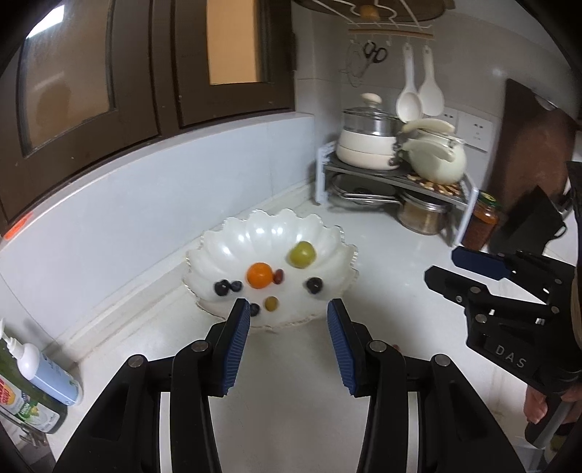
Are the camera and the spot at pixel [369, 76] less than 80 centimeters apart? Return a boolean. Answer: True
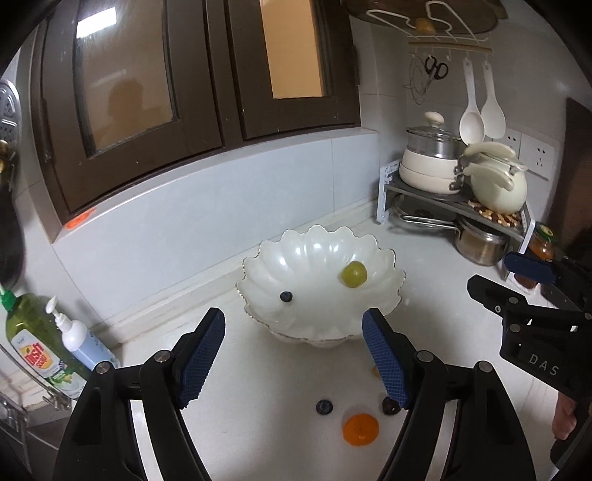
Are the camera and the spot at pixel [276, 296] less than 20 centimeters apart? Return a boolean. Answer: False
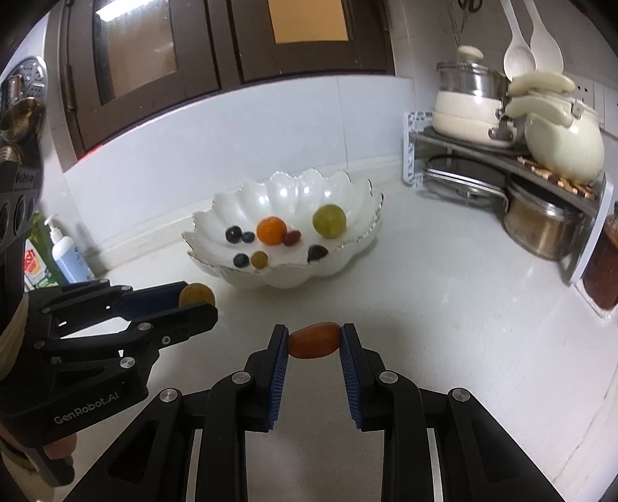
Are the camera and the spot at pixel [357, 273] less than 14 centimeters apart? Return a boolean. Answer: False
